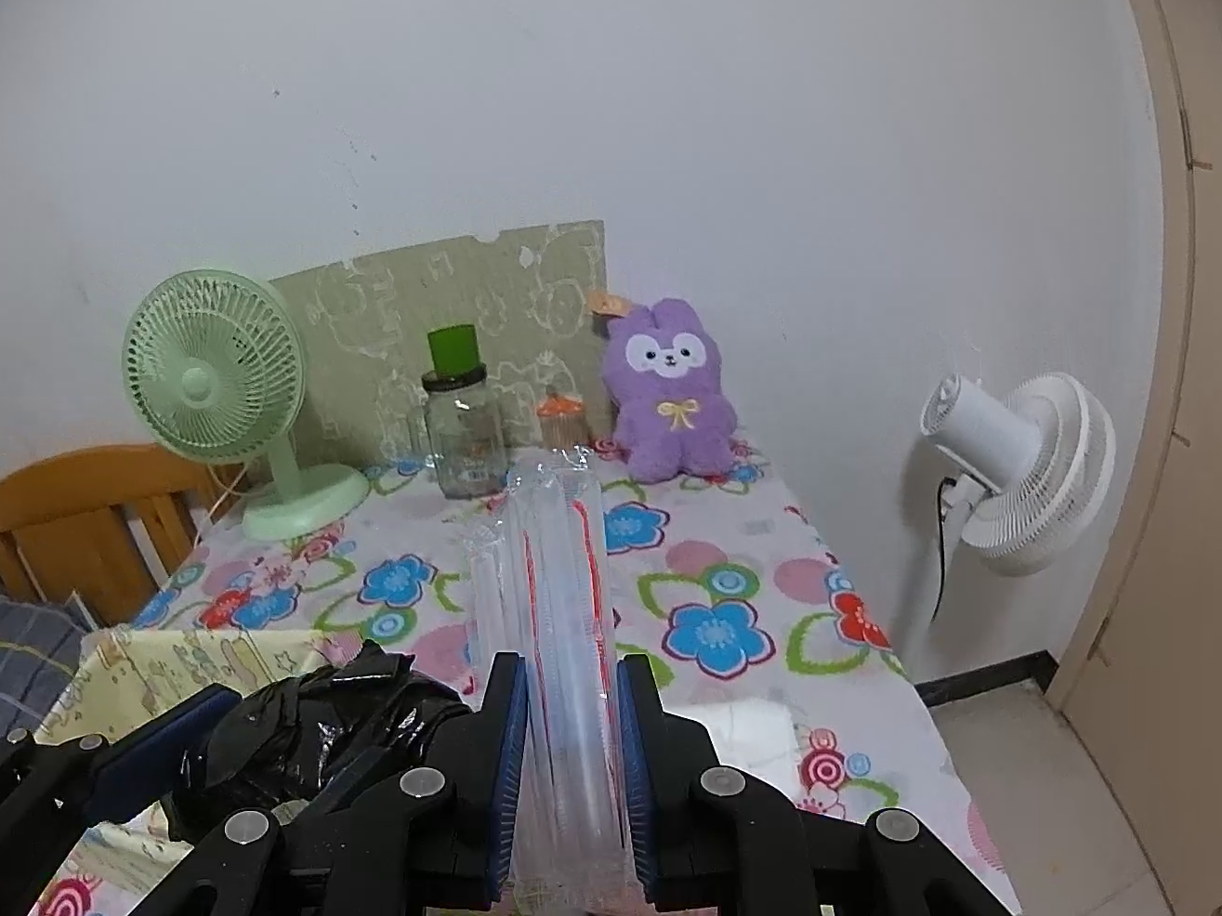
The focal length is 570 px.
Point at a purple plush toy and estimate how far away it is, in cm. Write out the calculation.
Pixel: (674, 422)
Opposite edges: (616, 400), (719, 382)
Span in the image = sqrt((719 - 616)**2 + (400 - 382)**2) = 105 px
Actual span ~ 11.9 cm
Distance = focal length * actual span / span in the image = 570 * 11.9 / 105 = 64.6 cm
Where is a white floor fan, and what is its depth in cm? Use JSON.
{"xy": [1035, 455], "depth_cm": 54.2}
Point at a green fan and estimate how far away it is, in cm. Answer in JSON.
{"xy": [214, 354], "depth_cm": 46.1}
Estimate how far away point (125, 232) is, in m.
0.57
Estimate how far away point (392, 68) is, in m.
0.51
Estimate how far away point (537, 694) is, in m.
0.12
